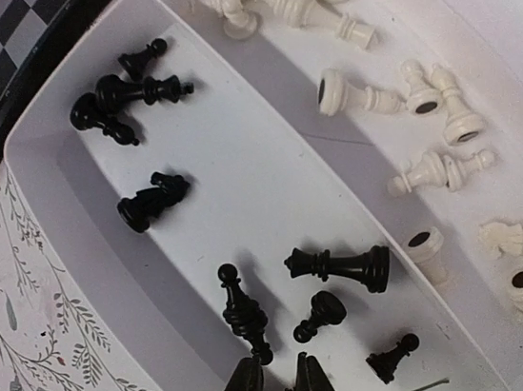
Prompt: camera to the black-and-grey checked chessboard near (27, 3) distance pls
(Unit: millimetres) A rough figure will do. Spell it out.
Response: one hundred forty-two millimetres

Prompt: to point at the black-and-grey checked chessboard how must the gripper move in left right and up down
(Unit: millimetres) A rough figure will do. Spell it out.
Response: one hundred sixty-two millimetres left / one hundred forty-six millimetres up

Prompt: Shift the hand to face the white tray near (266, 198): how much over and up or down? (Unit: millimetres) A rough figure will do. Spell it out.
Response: four millimetres left / thirty-one millimetres up

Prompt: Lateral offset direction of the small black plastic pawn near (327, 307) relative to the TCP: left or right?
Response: right

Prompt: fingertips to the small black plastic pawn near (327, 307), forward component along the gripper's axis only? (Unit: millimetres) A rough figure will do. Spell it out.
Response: twenty-nine millimetres

